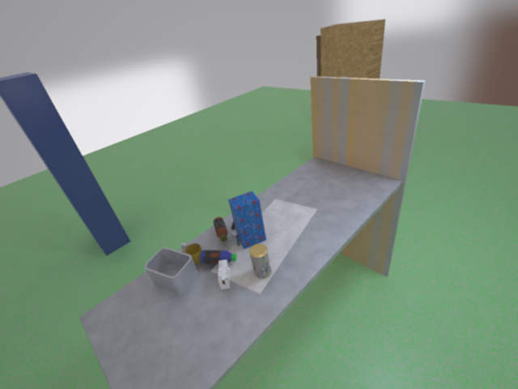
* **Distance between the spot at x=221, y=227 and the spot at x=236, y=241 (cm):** 11.0 centimeters
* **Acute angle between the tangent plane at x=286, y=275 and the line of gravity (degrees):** 90 deg
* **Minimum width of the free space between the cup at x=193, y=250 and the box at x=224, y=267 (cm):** 10.5 centimeters
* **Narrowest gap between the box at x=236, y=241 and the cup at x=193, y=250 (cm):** 13.2 centimeters
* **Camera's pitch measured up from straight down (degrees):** 56 deg
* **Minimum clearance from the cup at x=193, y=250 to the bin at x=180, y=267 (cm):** 1.8 centimeters
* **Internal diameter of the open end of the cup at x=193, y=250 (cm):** 6.4 centimeters
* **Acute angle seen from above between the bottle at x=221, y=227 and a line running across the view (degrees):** 72 deg
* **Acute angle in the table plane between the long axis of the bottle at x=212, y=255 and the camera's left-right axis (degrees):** 9 deg
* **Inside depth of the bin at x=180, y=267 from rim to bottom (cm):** 8.7 centimeters
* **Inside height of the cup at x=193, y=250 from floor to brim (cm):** 5.3 centimeters
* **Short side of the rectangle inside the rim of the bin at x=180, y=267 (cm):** 10.2 centimeters
